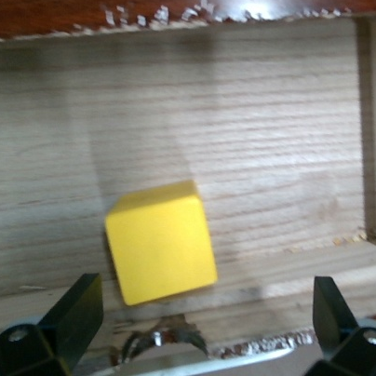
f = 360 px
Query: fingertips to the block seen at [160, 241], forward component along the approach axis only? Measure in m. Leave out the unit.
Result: 0.023
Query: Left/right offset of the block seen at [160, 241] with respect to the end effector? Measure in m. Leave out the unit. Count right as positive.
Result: -0.027
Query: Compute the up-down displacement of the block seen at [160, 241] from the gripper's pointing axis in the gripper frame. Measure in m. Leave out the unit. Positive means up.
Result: 0.012
